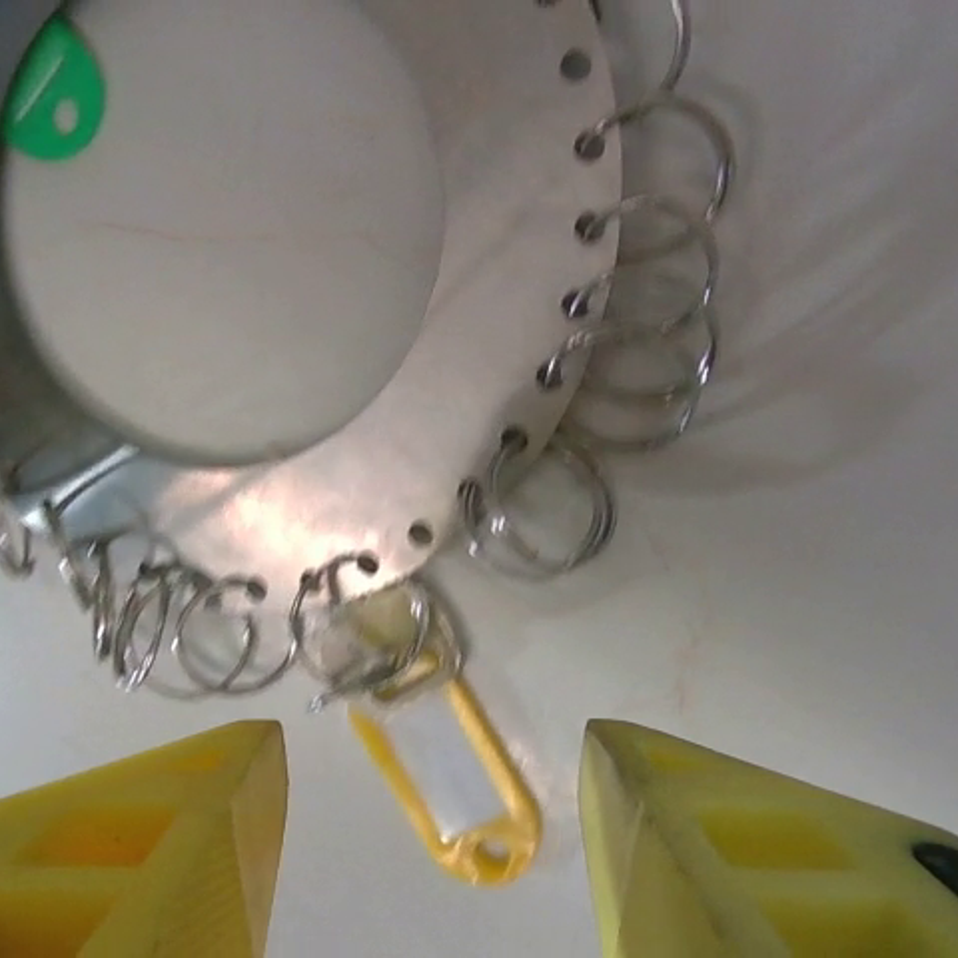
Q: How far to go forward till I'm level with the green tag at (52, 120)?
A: 8.4 cm
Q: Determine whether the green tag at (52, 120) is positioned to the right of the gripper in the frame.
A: no
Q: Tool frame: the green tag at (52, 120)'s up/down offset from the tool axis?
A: up by 6.7 cm
